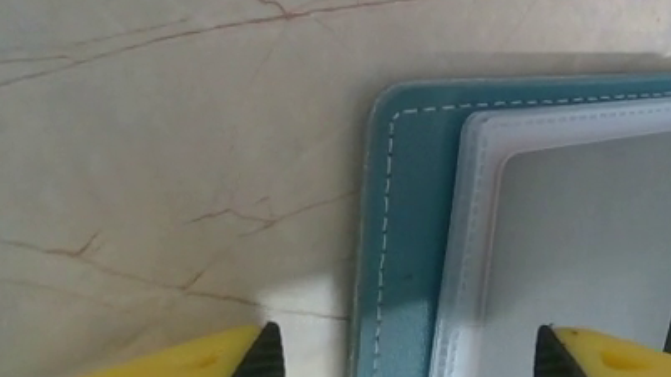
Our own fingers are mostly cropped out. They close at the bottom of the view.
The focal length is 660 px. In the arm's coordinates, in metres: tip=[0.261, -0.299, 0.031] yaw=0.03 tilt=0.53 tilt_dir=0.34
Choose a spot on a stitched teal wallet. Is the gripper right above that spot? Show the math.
Stitched teal wallet: pixel (416, 120)
Spot straight below the gripper: (379, 326)
Offset right in the picture ≈ 0.007 m
Offset up in the picture ≈ 0.032 m
Picture right, in the arm's axes = (cos(yaw), sin(yaw)) = (cos(0.03), sin(0.03)) = (1.000, 0.030)
Picture up, in the arm's axes = (-sin(yaw), cos(yaw)) = (-0.030, 1.000)
Move = offset right × picture right + offset up × picture up = 0.007 × (1.000, 0.030) + 0.032 × (-0.030, 1.000) = (0.006, 0.032) m
Goal = tip + move = (0.261, -0.299) + (0.006, 0.032) = (0.267, -0.267) m
Distance to move = √(0.006² + 0.032²) = 0.033 m
Lined up (within 0.02 m)? 0.033 ≥ 0.02, so no
